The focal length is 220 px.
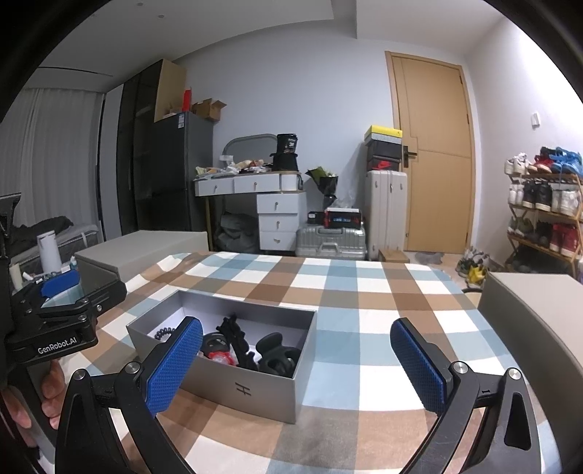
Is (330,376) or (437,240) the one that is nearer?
(330,376)

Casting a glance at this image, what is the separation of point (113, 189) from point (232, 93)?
1.88 metres

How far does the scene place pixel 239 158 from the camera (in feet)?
6.69

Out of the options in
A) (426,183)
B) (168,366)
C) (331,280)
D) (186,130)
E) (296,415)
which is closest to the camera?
(168,366)

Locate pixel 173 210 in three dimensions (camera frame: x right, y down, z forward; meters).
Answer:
(-1.200, -0.416, 1.898)

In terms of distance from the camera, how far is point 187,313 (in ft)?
0.86

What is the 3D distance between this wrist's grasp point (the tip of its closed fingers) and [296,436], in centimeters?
11.3

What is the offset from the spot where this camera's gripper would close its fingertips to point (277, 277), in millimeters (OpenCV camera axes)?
(-44, 13, 332)

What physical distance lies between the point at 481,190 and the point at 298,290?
7.734 feet

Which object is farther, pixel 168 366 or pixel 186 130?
pixel 186 130

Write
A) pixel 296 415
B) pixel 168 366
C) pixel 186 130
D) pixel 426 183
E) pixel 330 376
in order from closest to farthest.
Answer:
pixel 168 366 < pixel 296 415 < pixel 330 376 < pixel 186 130 < pixel 426 183

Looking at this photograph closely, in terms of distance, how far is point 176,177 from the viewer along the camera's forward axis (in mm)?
1786

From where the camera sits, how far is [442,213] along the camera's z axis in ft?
6.12

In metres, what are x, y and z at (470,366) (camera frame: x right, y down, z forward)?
(0.204, 0.133, 0.181)

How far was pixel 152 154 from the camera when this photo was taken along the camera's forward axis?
1.79 meters

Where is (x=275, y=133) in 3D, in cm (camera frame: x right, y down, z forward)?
(-22.2, -117.3, 196.7)

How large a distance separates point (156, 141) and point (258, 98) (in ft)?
3.69

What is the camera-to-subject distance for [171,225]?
6.421ft

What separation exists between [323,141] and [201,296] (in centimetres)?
202.6

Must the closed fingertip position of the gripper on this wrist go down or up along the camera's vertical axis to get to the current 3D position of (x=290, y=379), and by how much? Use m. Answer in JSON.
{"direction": "down", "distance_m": 0.048}

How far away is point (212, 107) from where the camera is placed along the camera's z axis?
1854 millimetres

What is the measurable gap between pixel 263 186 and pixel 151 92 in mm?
1896

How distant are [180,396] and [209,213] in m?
1.98

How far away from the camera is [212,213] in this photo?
206.6 cm

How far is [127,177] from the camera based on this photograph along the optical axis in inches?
77.85

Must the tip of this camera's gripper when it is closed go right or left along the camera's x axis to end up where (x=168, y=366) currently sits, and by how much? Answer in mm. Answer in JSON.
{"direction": "left", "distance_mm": 51}

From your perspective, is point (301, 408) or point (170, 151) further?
point (170, 151)
